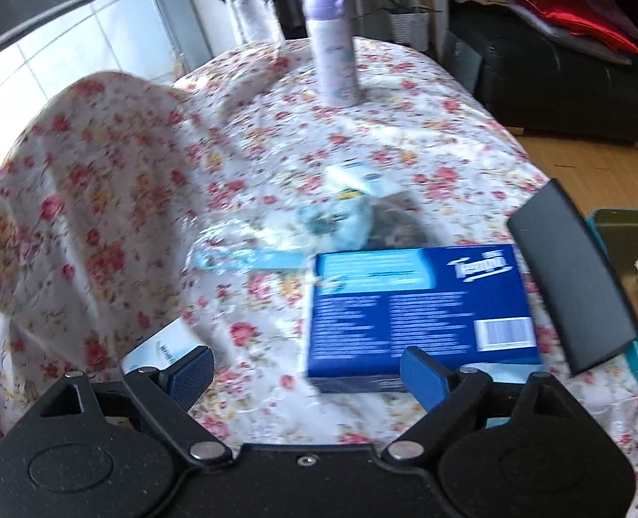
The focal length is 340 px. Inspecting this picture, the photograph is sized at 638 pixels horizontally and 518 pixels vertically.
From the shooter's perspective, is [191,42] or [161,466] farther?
[191,42]

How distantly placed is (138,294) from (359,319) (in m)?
0.21

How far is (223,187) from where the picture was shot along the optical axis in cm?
39.3

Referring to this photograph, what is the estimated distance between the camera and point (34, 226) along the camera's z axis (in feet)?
0.66

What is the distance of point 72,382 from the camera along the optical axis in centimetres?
7.1

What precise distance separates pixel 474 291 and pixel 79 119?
402mm

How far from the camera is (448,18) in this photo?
35.25 inches

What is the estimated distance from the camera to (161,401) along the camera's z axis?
0.07 m

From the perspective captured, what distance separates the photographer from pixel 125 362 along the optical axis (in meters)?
0.23

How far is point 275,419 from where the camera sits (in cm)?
22.9

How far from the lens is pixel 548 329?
0.23 meters

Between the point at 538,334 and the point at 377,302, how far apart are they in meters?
0.15

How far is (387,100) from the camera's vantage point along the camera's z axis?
0.46m

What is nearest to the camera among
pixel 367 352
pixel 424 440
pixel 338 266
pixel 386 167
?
pixel 424 440

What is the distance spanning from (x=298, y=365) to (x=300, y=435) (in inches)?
2.16

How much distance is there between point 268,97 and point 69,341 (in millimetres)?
479

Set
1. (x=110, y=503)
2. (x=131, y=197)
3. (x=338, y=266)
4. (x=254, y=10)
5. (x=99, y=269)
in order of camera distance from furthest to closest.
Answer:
(x=254, y=10) > (x=131, y=197) > (x=99, y=269) > (x=338, y=266) > (x=110, y=503)

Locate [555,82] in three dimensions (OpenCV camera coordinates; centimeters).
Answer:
(71.6, -53.9, 72.1)

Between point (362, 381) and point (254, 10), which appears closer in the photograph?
point (362, 381)

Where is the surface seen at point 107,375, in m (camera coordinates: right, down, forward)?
(-0.169, 0.092, 0.219)

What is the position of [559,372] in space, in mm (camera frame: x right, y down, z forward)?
(191, 87, 204)

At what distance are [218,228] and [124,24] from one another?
1.27 metres

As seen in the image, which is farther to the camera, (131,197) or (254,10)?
(254,10)
